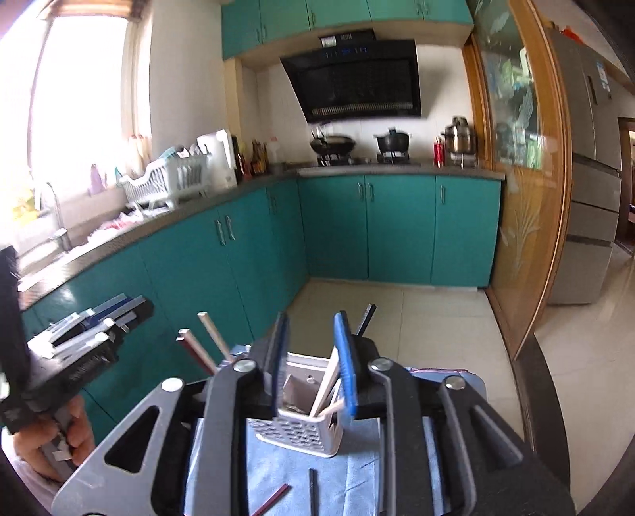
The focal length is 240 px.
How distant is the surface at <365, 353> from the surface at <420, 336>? 122.2 cm
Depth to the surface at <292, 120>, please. Depth: 180.1 cm.
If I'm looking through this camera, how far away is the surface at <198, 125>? 128.7 cm.
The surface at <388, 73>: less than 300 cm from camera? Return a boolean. true
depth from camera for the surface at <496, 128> Roughly 105.8 cm from the viewpoint.
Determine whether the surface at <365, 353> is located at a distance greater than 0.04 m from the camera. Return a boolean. true
